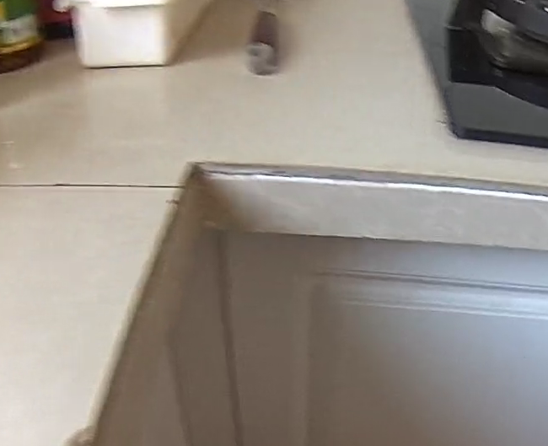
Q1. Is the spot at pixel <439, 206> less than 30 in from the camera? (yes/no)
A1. Yes

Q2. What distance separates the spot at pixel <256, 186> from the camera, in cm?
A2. 41.4 cm

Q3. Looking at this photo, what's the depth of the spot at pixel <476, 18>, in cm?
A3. 63.9 cm

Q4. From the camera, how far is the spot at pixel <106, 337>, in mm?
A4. 279 mm

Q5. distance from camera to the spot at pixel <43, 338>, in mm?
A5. 280 mm

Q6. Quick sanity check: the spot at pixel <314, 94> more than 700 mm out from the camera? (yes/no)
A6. No

